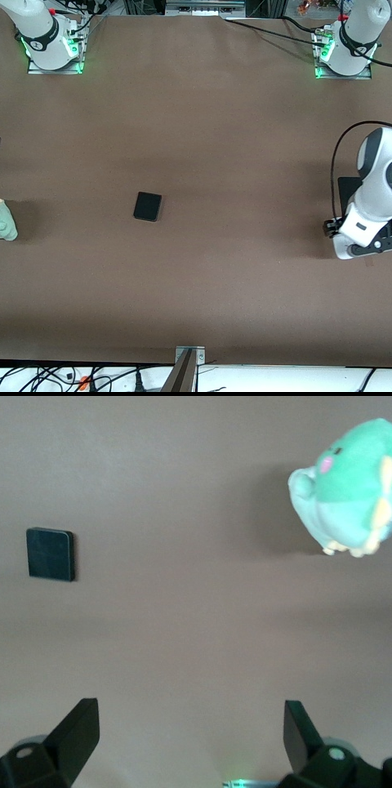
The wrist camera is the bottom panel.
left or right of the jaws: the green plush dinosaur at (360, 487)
Right, judging by the image.
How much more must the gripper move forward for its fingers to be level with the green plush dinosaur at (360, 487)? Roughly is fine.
6 in.
